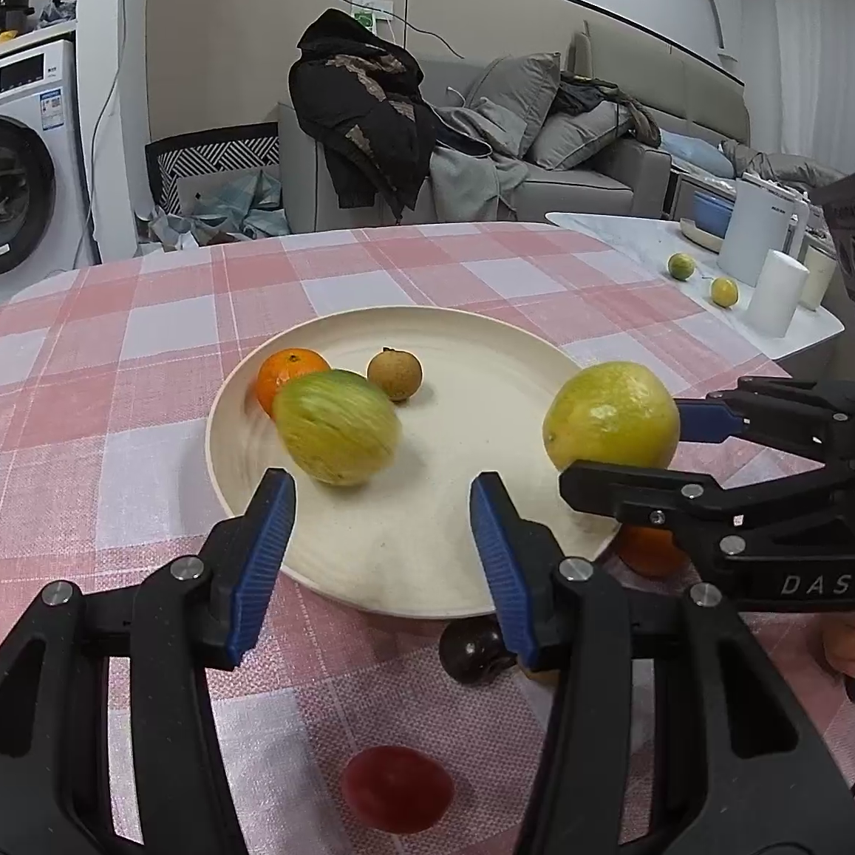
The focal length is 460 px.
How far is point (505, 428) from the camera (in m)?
0.229
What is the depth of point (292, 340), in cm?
24.9
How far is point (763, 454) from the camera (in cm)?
21.3
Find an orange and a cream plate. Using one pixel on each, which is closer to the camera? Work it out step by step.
Orange: pixel (284, 364), depth ≈ 21.3 cm
Cream plate: pixel (387, 544), depth ≈ 17.1 cm
Comparison: 17.1 < 21.3
Answer: cream plate
